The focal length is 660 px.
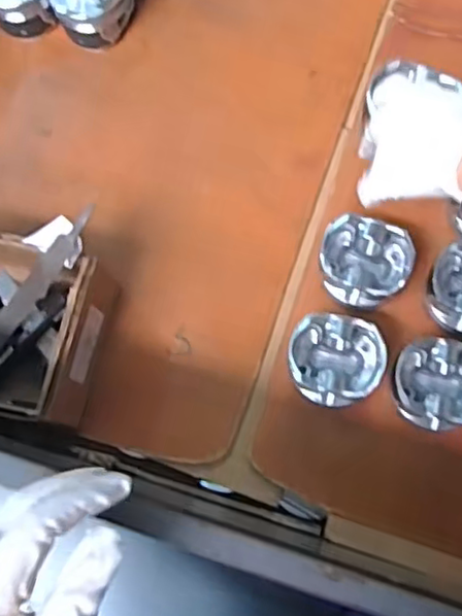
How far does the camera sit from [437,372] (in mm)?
602

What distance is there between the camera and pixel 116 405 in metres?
0.64

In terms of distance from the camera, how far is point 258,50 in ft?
2.33

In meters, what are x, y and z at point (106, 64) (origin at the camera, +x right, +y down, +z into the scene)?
(-0.136, -0.268, 0.729)

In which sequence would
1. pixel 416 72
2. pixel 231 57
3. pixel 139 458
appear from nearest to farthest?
pixel 416 72 → pixel 139 458 → pixel 231 57

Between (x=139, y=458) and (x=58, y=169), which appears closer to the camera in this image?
(x=139, y=458)

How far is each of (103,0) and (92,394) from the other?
41.9 centimetres

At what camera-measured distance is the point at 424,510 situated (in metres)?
0.62

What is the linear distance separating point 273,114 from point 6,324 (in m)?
0.34

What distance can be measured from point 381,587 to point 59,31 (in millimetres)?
664

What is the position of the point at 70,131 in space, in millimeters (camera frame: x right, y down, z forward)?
(-173, -192, 723)

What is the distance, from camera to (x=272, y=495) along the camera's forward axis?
24.09 inches

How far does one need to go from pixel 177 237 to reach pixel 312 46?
0.841 feet

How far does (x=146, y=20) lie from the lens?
0.74 metres

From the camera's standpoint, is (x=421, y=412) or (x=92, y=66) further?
(x=92, y=66)

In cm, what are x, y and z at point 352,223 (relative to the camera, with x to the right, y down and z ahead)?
(11.3, -7.9, 60.6)

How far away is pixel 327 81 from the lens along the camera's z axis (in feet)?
2.27

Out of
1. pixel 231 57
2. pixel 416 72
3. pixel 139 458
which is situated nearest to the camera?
pixel 416 72

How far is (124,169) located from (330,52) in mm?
255

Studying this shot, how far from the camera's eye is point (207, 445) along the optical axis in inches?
24.54

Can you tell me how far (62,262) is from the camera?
0.57 m

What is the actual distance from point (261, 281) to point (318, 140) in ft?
0.53

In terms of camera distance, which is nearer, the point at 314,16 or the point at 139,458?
the point at 139,458
